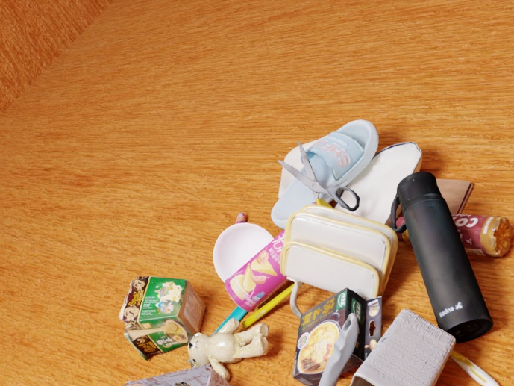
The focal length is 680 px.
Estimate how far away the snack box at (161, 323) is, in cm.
117.9
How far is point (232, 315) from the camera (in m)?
1.141
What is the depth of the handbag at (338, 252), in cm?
102.0
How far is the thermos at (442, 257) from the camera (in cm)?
93.7
